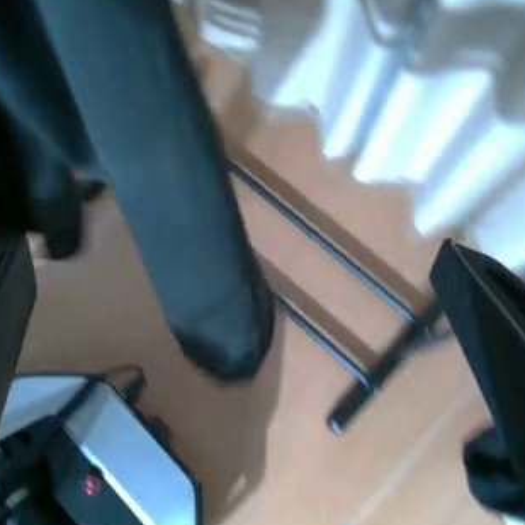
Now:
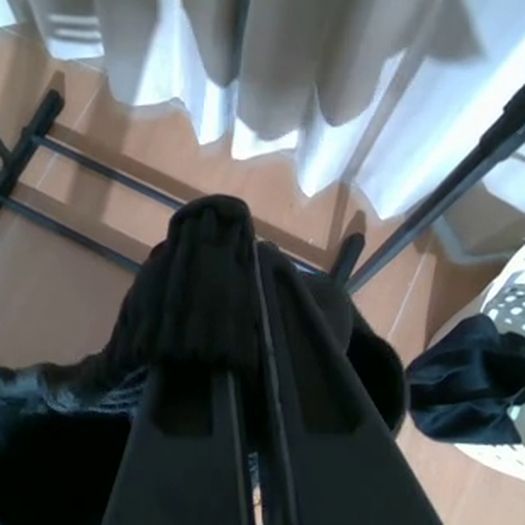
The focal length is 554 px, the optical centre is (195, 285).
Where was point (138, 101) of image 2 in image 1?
[276, 100]
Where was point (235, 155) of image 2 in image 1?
[358, 176]
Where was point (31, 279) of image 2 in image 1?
[132, 245]
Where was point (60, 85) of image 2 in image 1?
[204, 69]
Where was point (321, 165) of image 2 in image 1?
[443, 206]
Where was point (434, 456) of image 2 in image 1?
[479, 523]
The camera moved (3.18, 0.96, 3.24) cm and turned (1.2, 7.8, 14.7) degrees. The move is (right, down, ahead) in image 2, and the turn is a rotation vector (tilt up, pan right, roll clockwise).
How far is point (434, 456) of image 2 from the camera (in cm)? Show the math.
Same point in image 1: (479, 523)
Lens distortion: small
With the camera's turn undone = (479, 523) rotated by (-1.2, -7.8, -14.7) degrees = (440, 455)
Disparity in x = 440 - 434 = 6 px, too small to triangulate
Depth by eye ≈ 108.6 cm
